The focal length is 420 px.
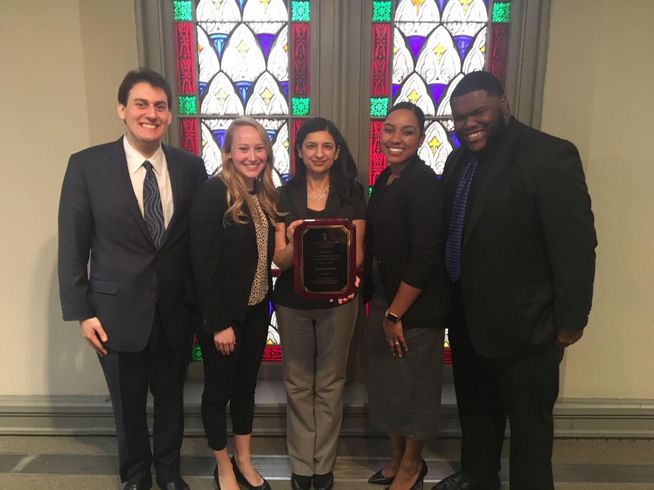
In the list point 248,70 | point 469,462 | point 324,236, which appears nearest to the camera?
point 324,236

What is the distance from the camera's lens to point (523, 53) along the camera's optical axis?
2148 millimetres

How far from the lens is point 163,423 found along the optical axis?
6.09 ft

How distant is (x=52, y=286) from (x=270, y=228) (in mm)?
1385

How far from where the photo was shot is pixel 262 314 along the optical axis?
1771 millimetres

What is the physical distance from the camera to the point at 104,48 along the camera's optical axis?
6.85 ft

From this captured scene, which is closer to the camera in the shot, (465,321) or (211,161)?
(465,321)

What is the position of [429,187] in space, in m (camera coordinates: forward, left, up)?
(1.58, -0.38, 0.22)

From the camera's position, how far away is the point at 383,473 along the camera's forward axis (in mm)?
2002

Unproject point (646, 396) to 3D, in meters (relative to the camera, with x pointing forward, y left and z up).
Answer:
(2.35, -1.79, -0.85)

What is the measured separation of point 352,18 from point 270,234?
129 cm

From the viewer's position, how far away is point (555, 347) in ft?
5.10

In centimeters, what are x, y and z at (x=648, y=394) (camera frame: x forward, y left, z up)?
(235, -179, -83)

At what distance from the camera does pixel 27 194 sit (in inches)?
85.6

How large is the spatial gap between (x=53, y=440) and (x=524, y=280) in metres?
2.55

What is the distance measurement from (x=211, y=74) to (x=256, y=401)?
1814 mm

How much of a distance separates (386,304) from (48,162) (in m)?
1.84

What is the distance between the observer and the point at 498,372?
1648 mm

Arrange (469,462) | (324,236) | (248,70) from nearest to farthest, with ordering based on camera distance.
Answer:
(324,236)
(469,462)
(248,70)

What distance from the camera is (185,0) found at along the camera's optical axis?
2219 millimetres

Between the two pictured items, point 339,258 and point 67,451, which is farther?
point 67,451

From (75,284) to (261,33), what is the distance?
1.55 m

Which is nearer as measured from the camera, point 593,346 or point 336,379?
point 336,379
